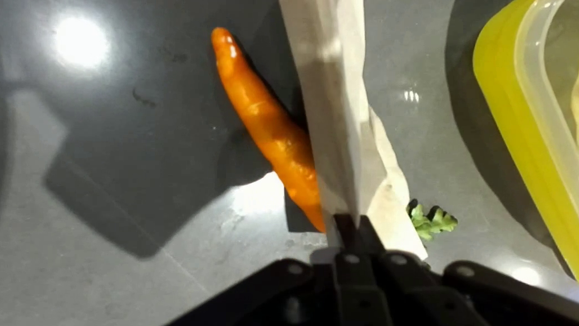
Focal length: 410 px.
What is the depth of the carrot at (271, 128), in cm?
23.8
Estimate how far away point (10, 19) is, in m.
0.223
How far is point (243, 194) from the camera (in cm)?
26.6
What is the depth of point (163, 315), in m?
0.282
